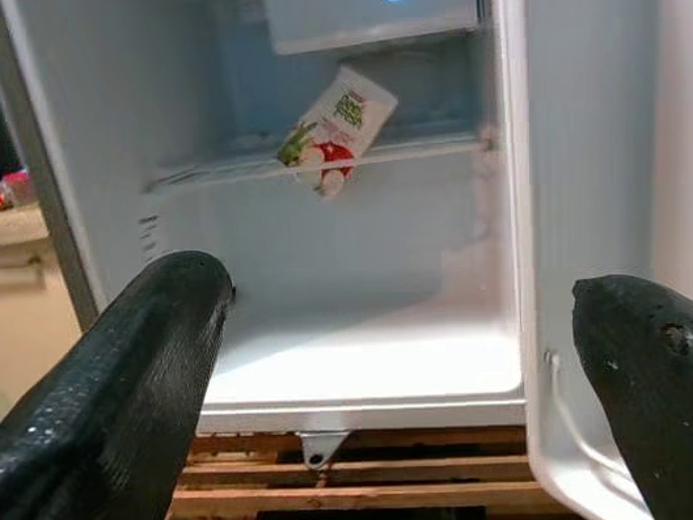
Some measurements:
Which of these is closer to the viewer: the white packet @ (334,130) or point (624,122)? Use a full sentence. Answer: In this photo, of the white packet @ (334,130) and point (624,122), the one closer to the camera is point (624,122).
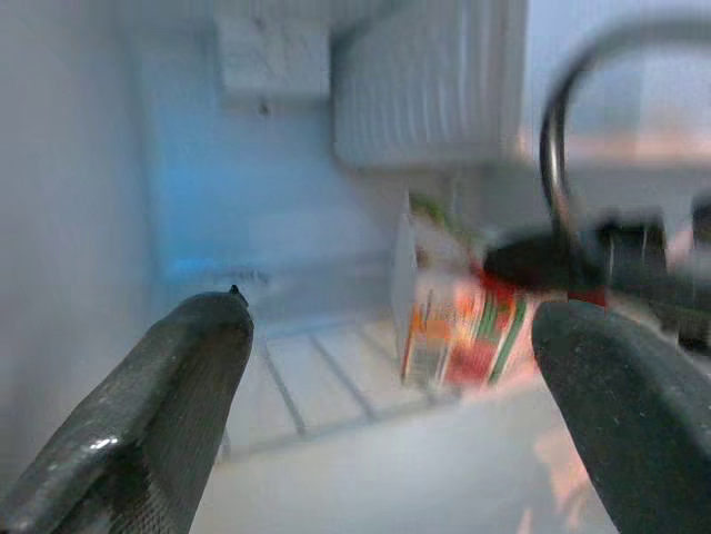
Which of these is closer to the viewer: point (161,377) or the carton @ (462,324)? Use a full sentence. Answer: In this photo, of point (161,377) and the carton @ (462,324), the one closer to the camera is point (161,377).
